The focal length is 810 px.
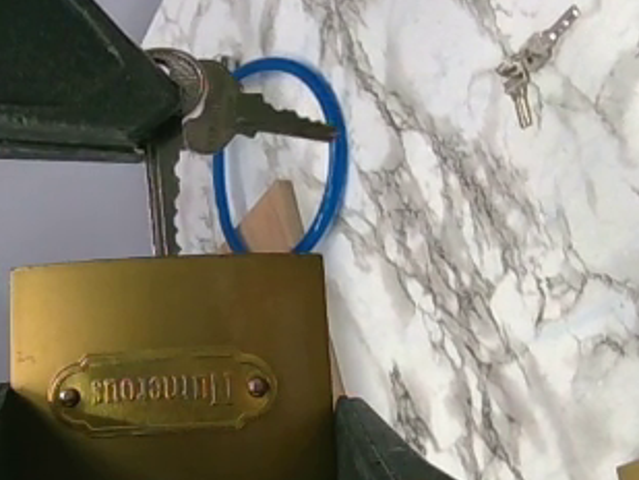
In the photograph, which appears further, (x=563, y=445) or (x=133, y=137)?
(x=563, y=445)

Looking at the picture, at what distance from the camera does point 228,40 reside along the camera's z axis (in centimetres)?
83.2

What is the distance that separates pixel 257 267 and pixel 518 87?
399 mm

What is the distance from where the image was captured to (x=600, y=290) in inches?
17.73

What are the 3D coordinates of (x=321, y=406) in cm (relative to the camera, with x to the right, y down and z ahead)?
(0.0, 2.9, 13.9)

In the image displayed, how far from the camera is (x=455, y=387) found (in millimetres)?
536

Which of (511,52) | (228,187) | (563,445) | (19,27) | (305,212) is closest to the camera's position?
(19,27)

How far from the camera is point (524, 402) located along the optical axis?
488 mm

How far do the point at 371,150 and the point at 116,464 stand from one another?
0.510 m

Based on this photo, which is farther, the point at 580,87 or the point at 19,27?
the point at 580,87

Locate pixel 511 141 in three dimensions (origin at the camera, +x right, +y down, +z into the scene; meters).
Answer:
(0.113, -0.057, 0.509)

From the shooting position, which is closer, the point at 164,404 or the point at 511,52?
the point at 164,404

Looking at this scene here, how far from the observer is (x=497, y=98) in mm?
521

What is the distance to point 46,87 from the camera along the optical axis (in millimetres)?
149

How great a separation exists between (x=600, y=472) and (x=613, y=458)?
0.012 m

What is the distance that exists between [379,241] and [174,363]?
48.3 cm

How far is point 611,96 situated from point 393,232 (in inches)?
7.45

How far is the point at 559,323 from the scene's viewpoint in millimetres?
472

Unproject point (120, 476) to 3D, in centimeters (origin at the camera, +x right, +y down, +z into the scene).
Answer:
(-3.3, 4.0, 13.1)

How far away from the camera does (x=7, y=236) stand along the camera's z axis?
0.871m

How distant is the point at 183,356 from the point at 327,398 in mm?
26

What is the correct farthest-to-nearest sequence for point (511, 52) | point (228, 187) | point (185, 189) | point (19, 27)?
1. point (185, 189)
2. point (228, 187)
3. point (511, 52)
4. point (19, 27)

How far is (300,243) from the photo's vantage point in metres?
0.672
